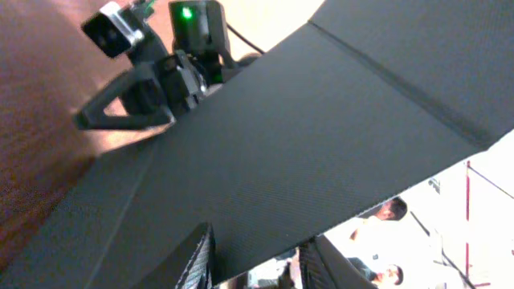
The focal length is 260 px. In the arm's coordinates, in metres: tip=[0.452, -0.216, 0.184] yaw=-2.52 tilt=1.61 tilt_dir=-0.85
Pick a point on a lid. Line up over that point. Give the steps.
Lid: at (322, 144)
Spot straight below the gripper: (256, 237)
Error right in the image: about -0.018 m (as if seen from straight overhead; perspective puts the point's pixel right of the landing spot)
Error up in the image: about 0.021 m
Image right, in the arm's axes = (cos(yaw), sin(yaw)) = (cos(-2.52), sin(-2.52)) = (-0.813, -0.582)
Image up, in the arm's axes = (-sin(yaw), cos(yaw)) = (0.582, -0.813)
Move = error right * image right + error up * image up = -0.018 * (-0.813, -0.582) + 0.021 * (0.582, -0.813) = (0.027, -0.007) m
Goal = tip + move = (0.452, -0.216) + (0.027, -0.007) = (0.479, -0.223) m
Distance to move = sqrt(0.027^2 + (-0.007)^2) = 0.028 m
Lined up already (within 0.02 m)? 0.028 >= 0.02, so no
